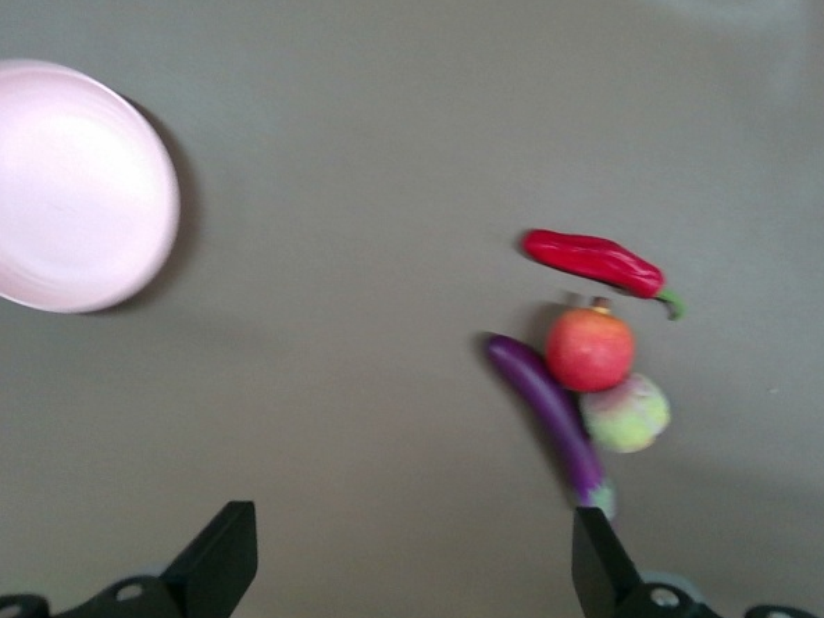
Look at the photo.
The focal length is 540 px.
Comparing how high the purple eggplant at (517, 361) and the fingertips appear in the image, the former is higher.
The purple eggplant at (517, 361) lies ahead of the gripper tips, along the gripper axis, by 330 millimetres.
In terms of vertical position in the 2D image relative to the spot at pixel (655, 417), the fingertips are further down.
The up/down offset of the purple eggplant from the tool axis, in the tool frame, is 8 millimetres up.
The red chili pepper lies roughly 379 millimetres from the fingertips.
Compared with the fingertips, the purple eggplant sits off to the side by 72 millimetres right.
